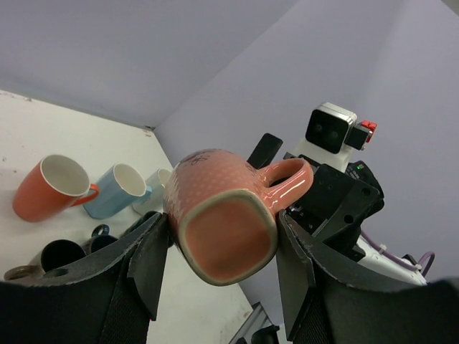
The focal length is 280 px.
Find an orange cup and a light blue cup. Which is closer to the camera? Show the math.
Orange cup: pixel (50, 185), depth ≈ 40.9 cm
Light blue cup: pixel (122, 185), depth ≈ 57.2 cm
Comparison: 40.9 < 57.2
Closer to the camera: orange cup
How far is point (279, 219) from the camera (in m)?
0.13
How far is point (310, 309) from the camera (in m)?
0.08
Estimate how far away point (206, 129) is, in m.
1.01
